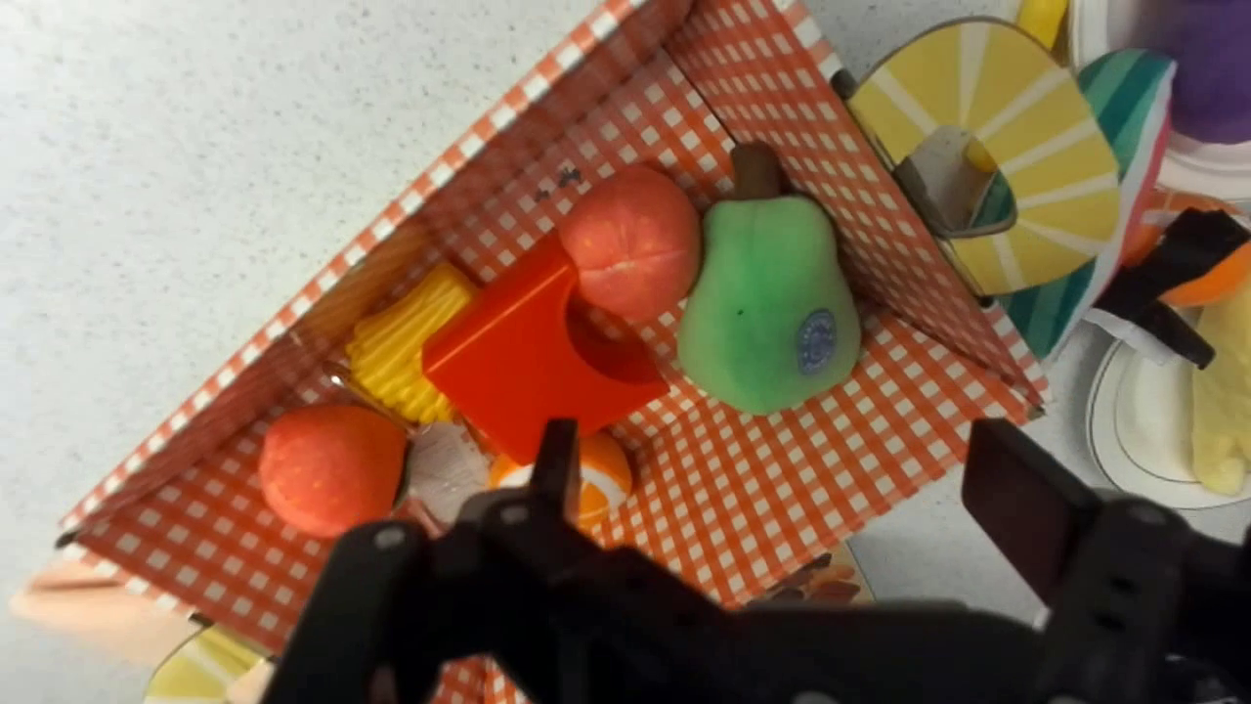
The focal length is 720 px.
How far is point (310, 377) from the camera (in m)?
0.302
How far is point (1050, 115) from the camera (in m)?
0.166
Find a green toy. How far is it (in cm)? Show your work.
Pixel: (770, 321)
Edges: (752, 412), (801, 196)
Size in the image = sqrt((801 - 752)^2 + (412 - 196)^2) = 221 px
True size ≈ 7.7 cm
Distance from the camera = focal length * true size / size in the image = 720 * 7.7 / 221 = 25.1 cm
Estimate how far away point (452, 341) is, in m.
0.256
